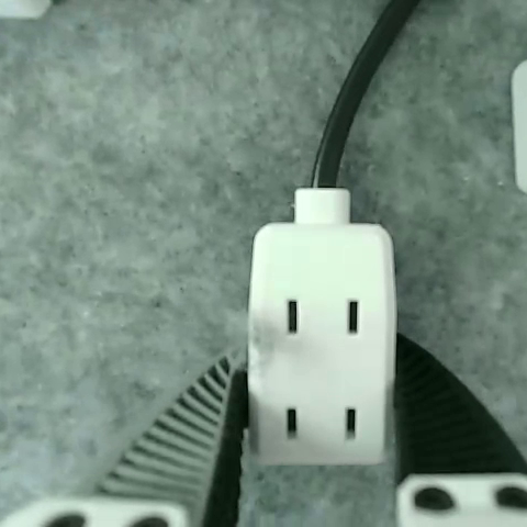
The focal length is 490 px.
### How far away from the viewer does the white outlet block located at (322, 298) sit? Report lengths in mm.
Close to 96 mm.

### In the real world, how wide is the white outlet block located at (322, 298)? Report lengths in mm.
I'd put it at 29 mm.

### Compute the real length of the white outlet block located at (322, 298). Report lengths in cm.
5.5 cm end to end.

